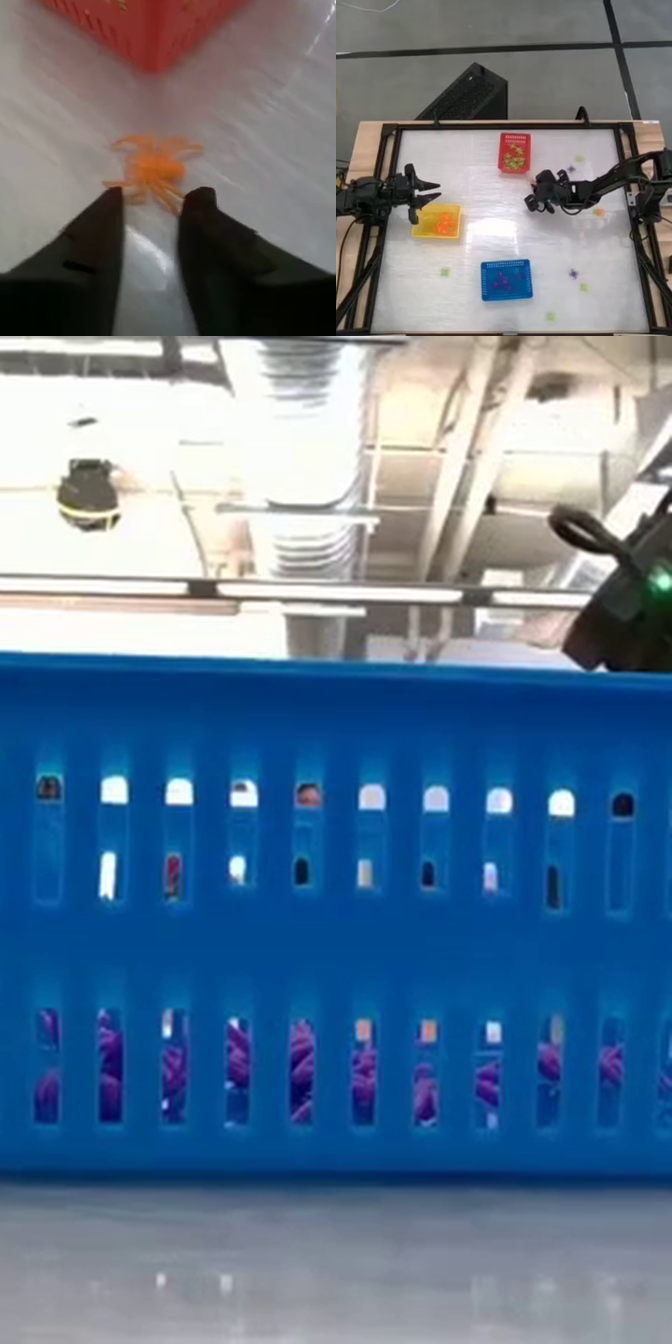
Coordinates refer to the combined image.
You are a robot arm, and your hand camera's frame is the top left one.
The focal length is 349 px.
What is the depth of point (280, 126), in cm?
12.2
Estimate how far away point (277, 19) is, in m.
0.14
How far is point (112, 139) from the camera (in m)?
0.12
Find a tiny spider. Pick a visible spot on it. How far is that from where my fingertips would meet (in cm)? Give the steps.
Where the fingertips would meet: at (154, 202), depth ~ 10.9 cm
Tiny spider: at (152, 172), depth ~ 11.6 cm
Ahead = object depth - fingertip depth = 11.6 - 10.9 = 0.7 cm
Right of the fingertips ~ 0.0 cm
Down from the fingertips ~ -0.9 cm
Straight-line distance = sqrt(ahead**2 + right**2 + down**2) = sqrt(0.7**2 + 0.0**2 + (-0.9)**2) = 1.1 cm
